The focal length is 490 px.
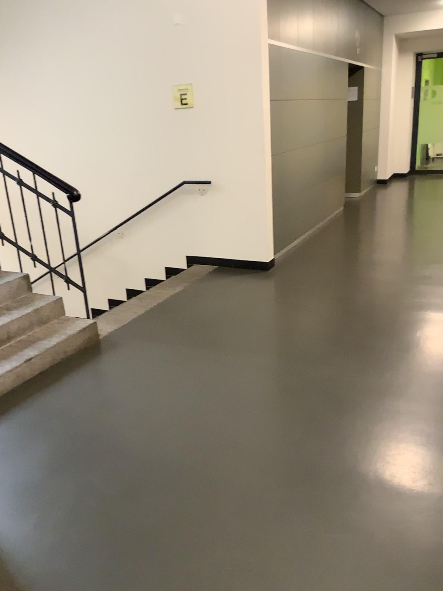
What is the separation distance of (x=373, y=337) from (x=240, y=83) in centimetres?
261

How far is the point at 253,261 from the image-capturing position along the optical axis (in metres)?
4.95

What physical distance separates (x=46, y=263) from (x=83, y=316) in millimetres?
478

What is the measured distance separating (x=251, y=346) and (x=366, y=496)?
148cm

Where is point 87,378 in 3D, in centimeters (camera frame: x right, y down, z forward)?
(-82, 55, 301)

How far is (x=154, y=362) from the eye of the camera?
3.17 metres

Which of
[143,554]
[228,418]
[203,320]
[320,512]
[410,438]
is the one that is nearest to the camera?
[143,554]

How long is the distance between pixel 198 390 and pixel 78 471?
0.83 metres

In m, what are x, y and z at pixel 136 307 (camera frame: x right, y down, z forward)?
(-0.72, 0.15, 4.16)

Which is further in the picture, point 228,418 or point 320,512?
point 228,418

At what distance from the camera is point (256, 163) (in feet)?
15.3

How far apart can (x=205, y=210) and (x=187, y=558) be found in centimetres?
370

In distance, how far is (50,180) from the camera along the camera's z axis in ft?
11.1

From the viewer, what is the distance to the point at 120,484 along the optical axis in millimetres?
2100

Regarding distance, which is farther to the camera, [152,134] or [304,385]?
[152,134]

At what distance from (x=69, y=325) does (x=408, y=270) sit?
10.0ft

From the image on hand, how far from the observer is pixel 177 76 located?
4.70 meters

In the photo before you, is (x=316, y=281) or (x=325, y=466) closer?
(x=325, y=466)

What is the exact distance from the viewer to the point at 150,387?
2861 mm

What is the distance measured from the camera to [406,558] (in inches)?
66.2

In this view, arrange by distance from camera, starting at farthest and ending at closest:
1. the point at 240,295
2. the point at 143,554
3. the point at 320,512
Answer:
the point at 240,295 > the point at 320,512 > the point at 143,554

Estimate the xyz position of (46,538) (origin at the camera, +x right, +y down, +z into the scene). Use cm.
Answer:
(-66, 94, 185)

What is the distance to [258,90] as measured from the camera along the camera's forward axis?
172 inches
